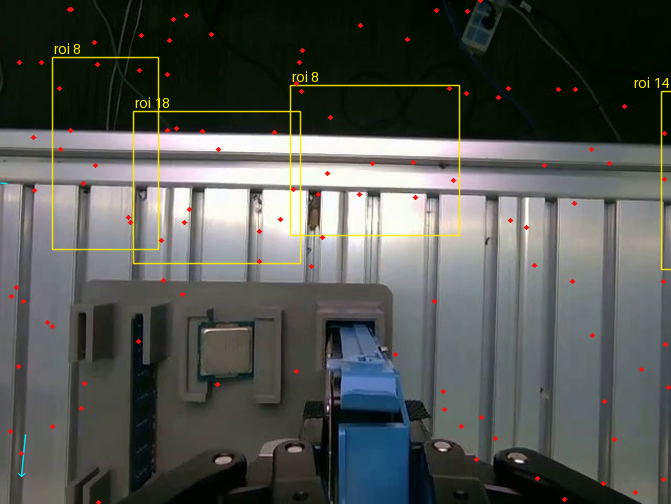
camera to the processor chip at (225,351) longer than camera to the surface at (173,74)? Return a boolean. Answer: False
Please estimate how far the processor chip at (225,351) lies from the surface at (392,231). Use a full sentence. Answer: The estimated distance from the surface at (392,231) to the processor chip at (225,351) is 13.4 cm.
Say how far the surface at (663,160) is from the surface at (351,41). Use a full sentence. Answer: The surface at (663,160) and the surface at (351,41) sit about 99.6 cm from each other.
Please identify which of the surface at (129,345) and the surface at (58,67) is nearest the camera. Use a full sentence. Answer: Between the surface at (129,345) and the surface at (58,67), the one closer to the camera is the surface at (129,345).
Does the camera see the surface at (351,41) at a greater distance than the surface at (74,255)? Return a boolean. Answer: True
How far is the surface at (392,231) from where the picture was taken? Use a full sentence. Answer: Seen from the camera, the surface at (392,231) lies at a depth of 28.1 cm.
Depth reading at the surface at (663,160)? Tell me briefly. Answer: The scene depth at the surface at (663,160) is 27.4 cm.
